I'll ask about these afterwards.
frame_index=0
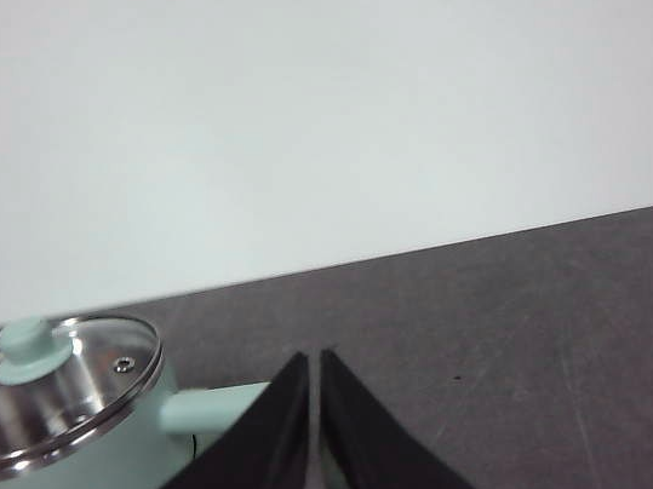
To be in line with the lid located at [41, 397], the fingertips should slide 19.0 cm to the left.
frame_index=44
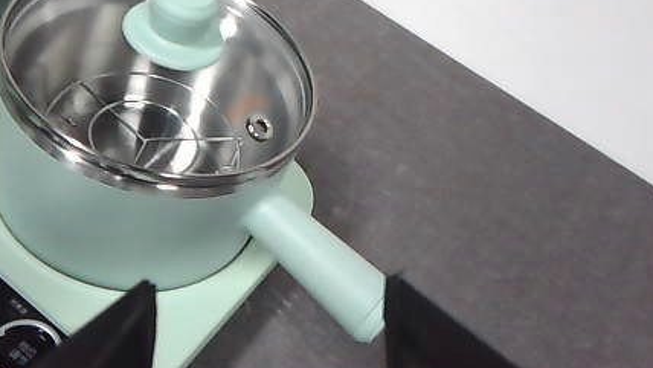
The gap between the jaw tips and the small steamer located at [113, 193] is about 18.5 cm.
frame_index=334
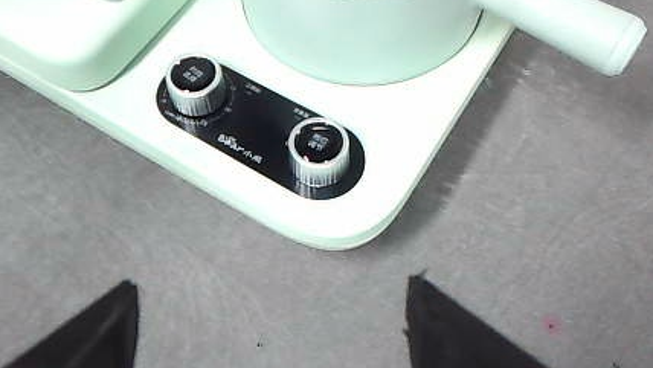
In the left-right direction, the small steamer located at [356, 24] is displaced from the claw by 4.6 cm to the right.
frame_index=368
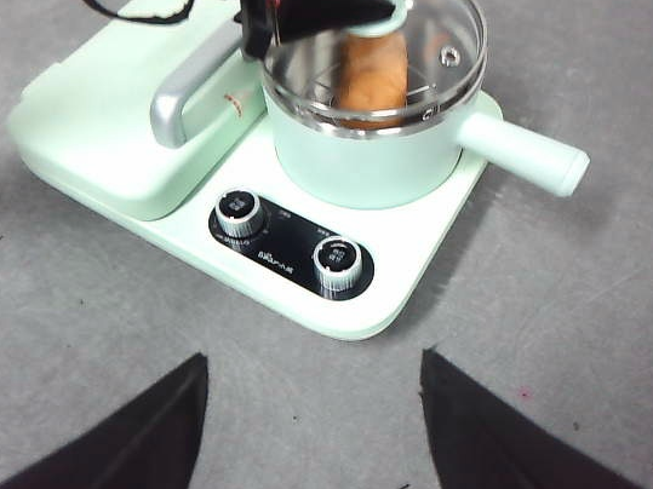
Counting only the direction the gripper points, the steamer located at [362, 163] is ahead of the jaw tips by 25.6 cm.
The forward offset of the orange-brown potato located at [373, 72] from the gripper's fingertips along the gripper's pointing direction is 28.4 cm.
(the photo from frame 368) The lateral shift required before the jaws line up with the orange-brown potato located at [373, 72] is 4.2 cm to the right.
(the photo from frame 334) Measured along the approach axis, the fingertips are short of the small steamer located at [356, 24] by 25.5 cm.
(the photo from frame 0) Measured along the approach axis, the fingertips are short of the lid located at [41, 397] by 21.6 cm.
